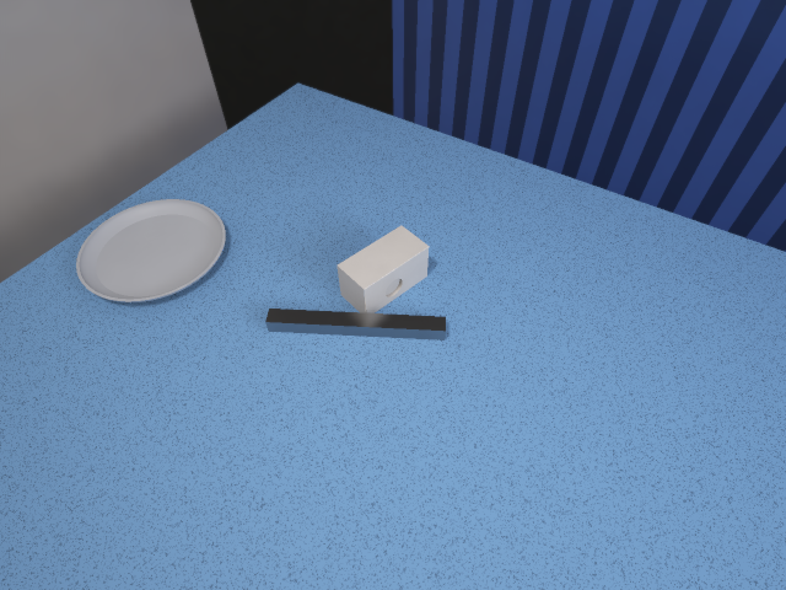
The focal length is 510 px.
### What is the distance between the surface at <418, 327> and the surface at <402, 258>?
~2.4 inches

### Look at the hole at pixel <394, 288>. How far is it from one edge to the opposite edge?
~0.8 inches

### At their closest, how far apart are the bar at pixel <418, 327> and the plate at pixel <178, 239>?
~3.1 inches

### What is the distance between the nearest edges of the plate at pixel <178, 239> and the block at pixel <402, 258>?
~4.8 inches

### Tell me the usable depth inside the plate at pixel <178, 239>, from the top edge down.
~0.4 inches

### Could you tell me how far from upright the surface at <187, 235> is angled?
~90 deg

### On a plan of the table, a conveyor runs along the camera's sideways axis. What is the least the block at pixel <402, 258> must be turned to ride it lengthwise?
~42 deg

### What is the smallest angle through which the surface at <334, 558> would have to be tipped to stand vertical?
~90 deg

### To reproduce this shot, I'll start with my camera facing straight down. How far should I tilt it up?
~40 deg

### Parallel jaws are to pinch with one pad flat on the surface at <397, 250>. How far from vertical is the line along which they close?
~0 deg

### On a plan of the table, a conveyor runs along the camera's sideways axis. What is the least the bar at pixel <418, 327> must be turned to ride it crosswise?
~86 deg

